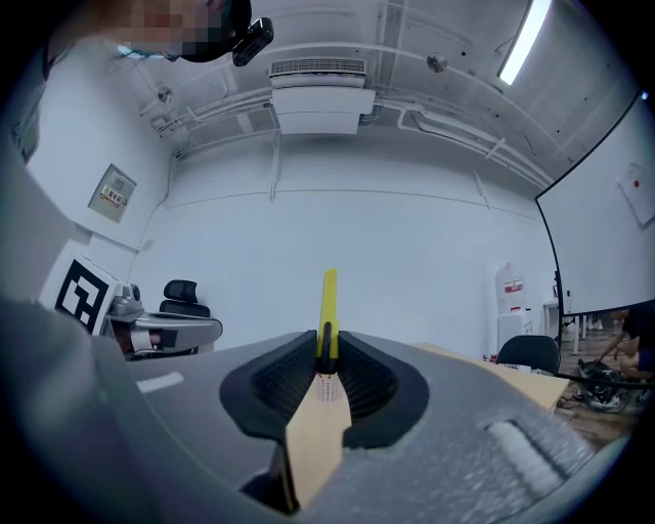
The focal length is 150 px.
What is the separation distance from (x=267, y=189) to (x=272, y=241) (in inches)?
21.48

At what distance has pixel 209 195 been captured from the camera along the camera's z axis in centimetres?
136.2

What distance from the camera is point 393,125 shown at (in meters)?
1.497

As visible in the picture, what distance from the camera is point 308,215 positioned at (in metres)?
1.275

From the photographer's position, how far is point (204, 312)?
96.6 centimetres

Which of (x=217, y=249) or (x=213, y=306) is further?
(x=217, y=249)

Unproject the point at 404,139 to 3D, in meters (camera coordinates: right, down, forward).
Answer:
(0.966, -1.519, 1.573)

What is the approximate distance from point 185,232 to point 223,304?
3.037 ft

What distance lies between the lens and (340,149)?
149.8 cm

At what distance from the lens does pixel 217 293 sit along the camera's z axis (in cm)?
110.9

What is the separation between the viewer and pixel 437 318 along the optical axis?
1.036 meters

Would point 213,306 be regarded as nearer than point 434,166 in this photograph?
Yes

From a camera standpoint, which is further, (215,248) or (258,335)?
(215,248)

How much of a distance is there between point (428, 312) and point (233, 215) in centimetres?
188.0

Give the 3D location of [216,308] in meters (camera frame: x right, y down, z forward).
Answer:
(-0.929, 0.415, 1.076)

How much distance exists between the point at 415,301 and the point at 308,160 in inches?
65.63

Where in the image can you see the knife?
(329, 308)

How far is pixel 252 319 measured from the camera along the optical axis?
1059mm
